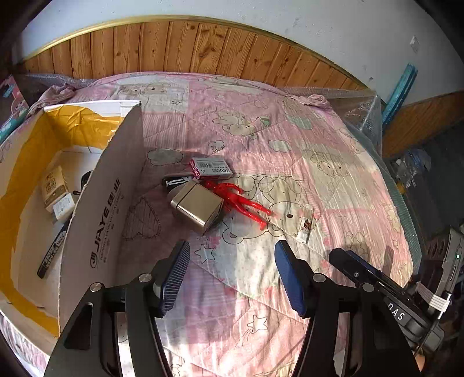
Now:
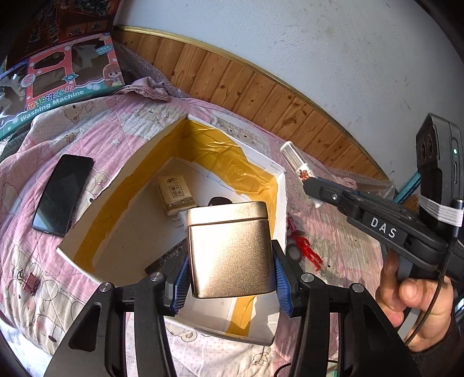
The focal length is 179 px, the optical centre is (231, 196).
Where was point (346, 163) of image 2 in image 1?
[304, 78]
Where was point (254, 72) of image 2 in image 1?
[141, 24]
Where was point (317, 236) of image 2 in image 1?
[261, 174]
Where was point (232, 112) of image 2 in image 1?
[138, 72]
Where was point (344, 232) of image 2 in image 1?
[318, 160]
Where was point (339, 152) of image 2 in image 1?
[289, 67]
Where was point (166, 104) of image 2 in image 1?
[70, 100]
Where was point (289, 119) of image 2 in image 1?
[205, 50]
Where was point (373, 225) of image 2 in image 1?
moved
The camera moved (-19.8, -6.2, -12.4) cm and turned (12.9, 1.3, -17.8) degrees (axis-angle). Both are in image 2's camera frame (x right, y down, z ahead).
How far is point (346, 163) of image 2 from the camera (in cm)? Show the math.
In image 1: (304, 78)
Lens distortion: too large to triangulate
Depth ≈ 77.5 cm
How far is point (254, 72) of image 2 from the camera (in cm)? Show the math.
In image 1: (141, 24)
Lens distortion: too large to triangulate
Depth ≈ 52.2 cm
